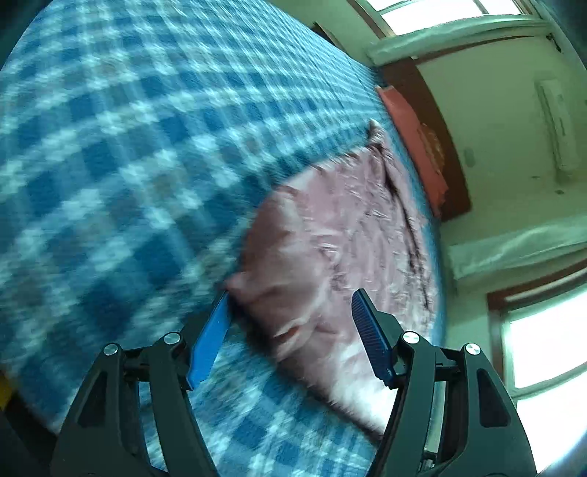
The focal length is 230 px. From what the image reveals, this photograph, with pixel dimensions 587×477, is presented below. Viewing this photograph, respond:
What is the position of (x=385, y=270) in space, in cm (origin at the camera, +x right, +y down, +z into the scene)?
(13.1, 4.5, 29.9)

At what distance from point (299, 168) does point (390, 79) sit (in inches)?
70.24

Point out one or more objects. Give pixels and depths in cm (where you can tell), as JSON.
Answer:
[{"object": "wall-mounted air conditioner", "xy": [557, 124]}, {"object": "pink padded jacket", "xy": [330, 235], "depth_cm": 19.8}]

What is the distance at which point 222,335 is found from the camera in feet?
0.314

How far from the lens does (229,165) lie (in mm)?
147

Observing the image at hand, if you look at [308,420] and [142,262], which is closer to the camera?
[142,262]

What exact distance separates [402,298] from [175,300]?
34.9cm

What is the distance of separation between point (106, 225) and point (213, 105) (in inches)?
4.70

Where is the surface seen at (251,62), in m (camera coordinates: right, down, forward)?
(-0.048, -0.199, 0.196)

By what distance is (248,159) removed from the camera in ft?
0.535

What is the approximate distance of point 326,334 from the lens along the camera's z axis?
0.458 feet

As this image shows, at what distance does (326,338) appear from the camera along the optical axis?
0.139 meters

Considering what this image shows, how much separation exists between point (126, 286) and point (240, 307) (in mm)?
64

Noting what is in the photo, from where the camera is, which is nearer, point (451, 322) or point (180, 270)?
point (180, 270)

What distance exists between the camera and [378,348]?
0.251ft

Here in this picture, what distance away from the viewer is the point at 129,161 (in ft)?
0.302

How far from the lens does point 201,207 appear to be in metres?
0.124

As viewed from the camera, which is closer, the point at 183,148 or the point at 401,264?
the point at 183,148
